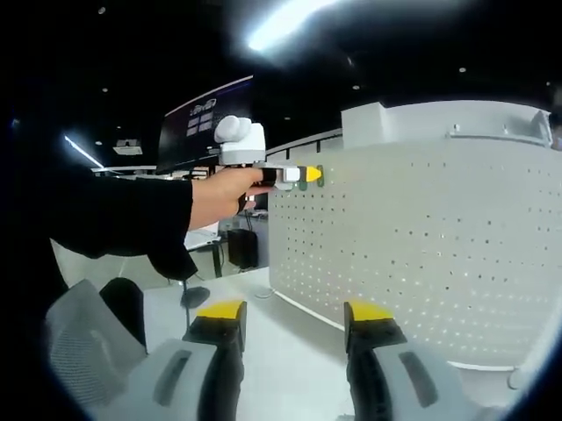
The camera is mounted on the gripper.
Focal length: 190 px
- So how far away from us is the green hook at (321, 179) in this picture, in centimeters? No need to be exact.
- 37 cm.
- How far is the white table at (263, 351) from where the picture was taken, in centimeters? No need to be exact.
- 28 cm.
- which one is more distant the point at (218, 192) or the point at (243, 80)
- The point at (243, 80).
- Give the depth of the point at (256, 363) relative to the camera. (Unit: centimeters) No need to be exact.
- 24 cm.
